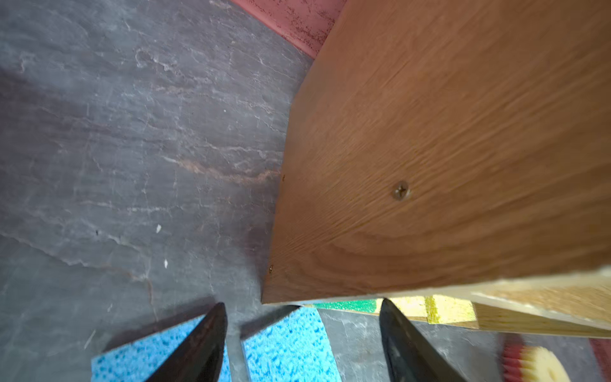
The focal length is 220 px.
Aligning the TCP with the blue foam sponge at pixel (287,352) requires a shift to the left.
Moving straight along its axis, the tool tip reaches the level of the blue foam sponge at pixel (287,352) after 0.04 m.
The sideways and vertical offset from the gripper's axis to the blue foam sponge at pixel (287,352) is 0.01 m left and 0.11 m down.
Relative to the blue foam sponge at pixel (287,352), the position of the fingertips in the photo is higher.
